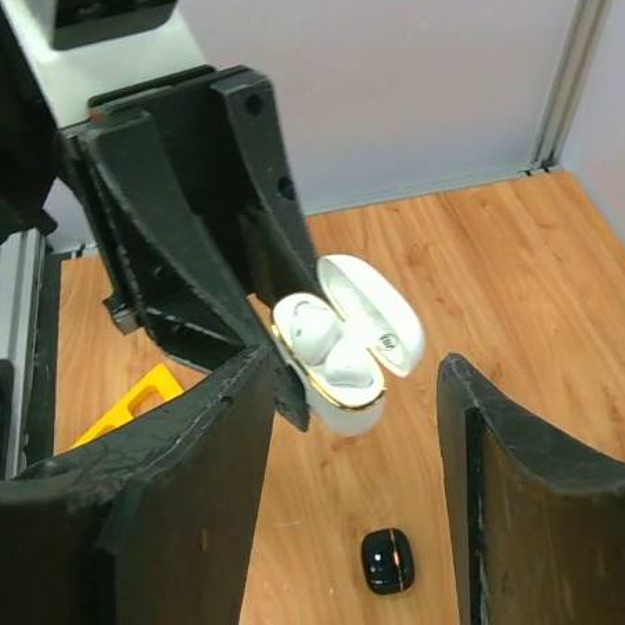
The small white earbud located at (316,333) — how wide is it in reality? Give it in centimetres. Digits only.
1.6

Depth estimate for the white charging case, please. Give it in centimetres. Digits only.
19.4

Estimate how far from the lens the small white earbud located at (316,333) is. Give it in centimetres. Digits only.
19.4

